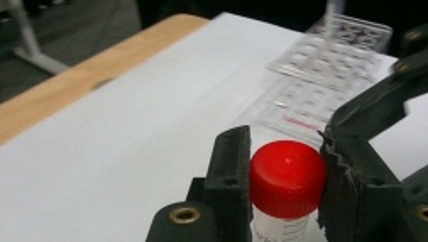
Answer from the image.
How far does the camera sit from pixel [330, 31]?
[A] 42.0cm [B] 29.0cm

A

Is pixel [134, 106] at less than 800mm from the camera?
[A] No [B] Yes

B

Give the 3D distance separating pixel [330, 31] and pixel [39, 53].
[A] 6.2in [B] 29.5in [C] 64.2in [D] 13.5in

C

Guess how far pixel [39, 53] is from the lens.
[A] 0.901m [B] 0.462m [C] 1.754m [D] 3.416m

C

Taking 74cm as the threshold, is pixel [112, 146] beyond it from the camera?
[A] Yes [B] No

B

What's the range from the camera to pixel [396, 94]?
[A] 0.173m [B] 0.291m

A

